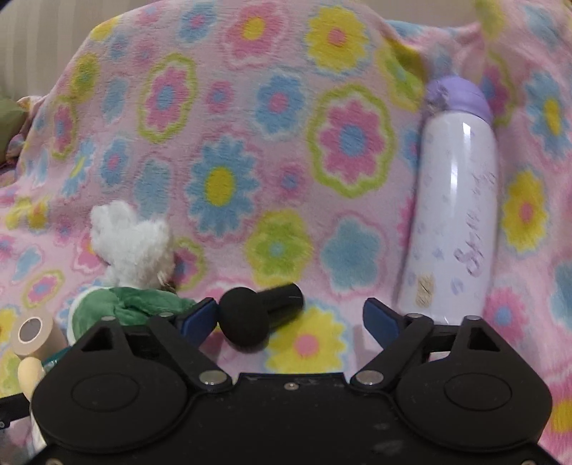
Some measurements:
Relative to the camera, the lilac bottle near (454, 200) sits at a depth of 14.4 cm.
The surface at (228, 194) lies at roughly 19.8 cm from the camera.
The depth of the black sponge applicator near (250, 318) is 13.5 cm.
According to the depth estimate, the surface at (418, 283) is 15.0 cm from the camera.
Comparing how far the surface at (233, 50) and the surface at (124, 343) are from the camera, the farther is the surface at (233, 50).
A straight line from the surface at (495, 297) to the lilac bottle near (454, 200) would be 8.0 cm long.
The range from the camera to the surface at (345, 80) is 16.9 cm.
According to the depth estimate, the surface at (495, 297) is 14.8 cm from the camera.
